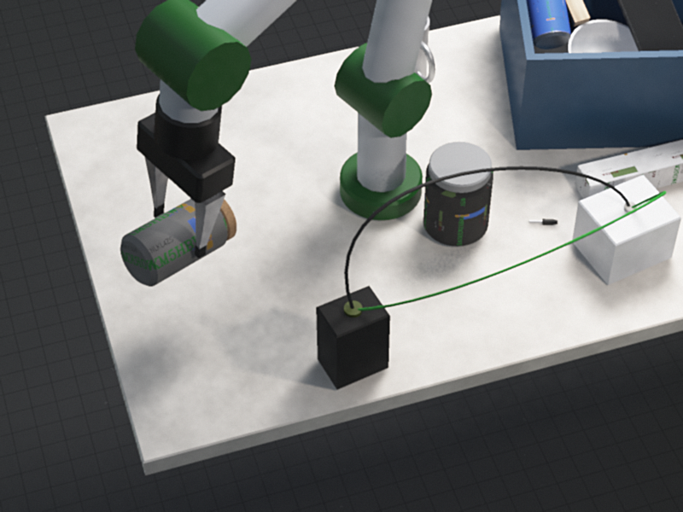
greater camera distance (pixel column 223, row 77, the jar near column 458, row 197): the jar near column 458, row 197
front-most of pixel column 6, row 207, pixel column 475, row 163: pixel column 475, row 163
range to pixel column 608, row 2: 2.3 m
Euclidean distance pixel column 608, row 2 to the jar near column 458, row 197: 0.5 m
